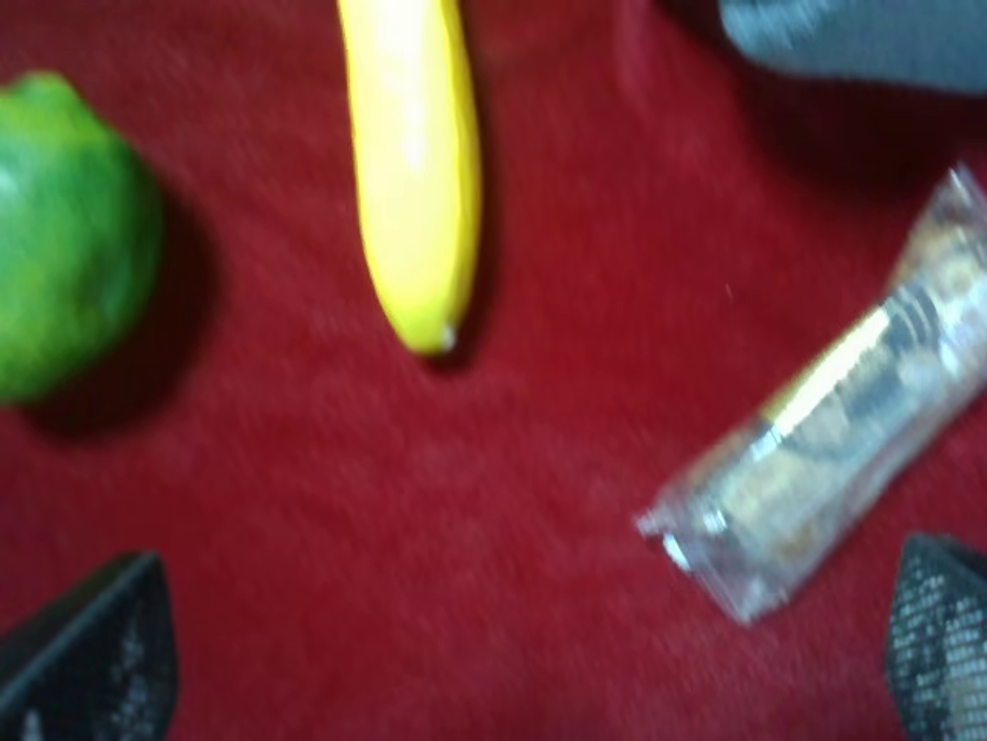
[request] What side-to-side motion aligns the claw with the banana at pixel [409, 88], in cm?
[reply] left 2.6
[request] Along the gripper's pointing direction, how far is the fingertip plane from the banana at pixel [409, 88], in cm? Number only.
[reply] 16.2
